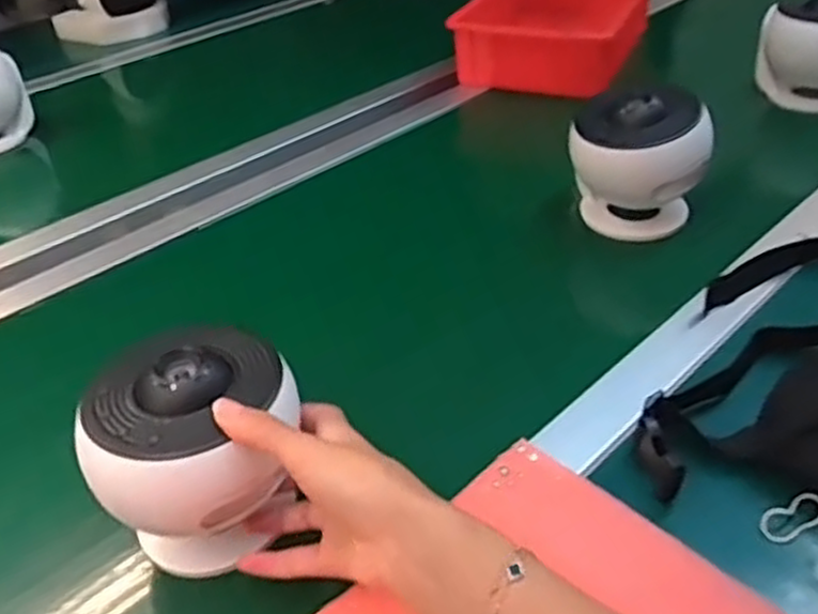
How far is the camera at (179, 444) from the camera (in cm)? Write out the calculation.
Endpoints: (192, 327), (192, 578)
True size ≈ 13.9 cm
Apparent size = 578 - 327 = 251 px
Focal length ≈ 770 px
Distance = focal length × true size / apparent size = 770 × 13.9 / 251 = 42.6 cm
